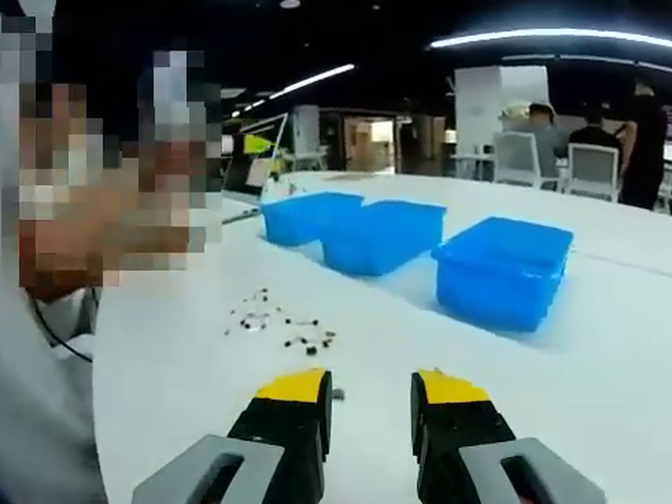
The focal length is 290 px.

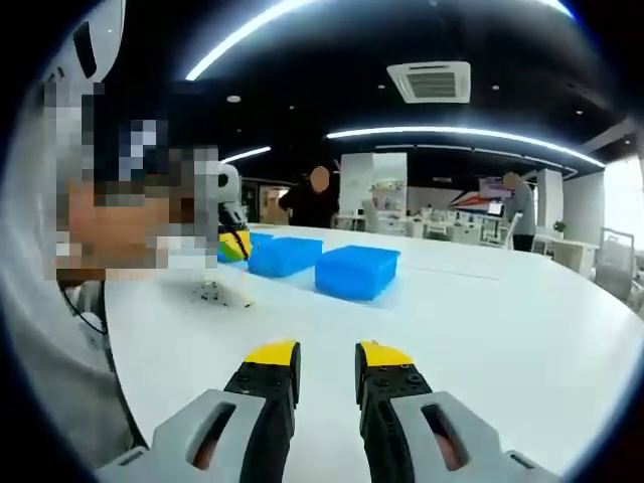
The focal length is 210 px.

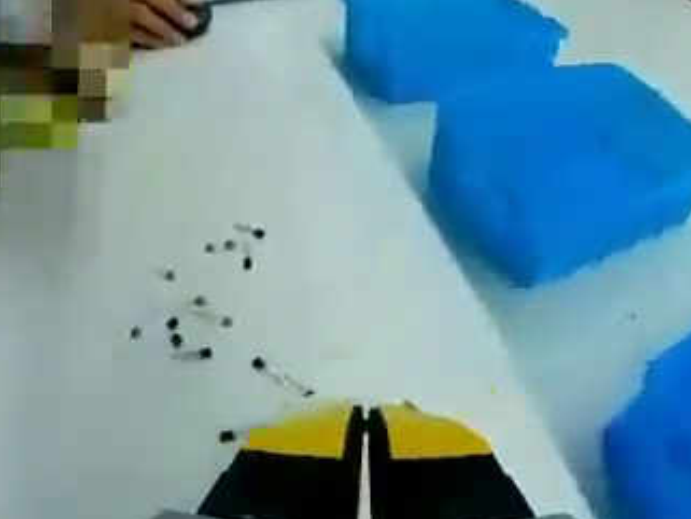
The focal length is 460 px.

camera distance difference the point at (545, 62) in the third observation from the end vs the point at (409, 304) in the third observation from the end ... 105.9 inches.
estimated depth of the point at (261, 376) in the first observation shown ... 7.9 inches.
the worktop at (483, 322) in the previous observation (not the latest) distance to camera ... 8.8 inches.
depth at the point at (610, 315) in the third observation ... 7.9 inches.
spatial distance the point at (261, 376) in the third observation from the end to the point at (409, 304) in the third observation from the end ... 6.2 inches.
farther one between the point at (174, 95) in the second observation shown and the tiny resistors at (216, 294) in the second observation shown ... The point at (174, 95) in the second observation shown.
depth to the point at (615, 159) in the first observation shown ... 51.6 inches.
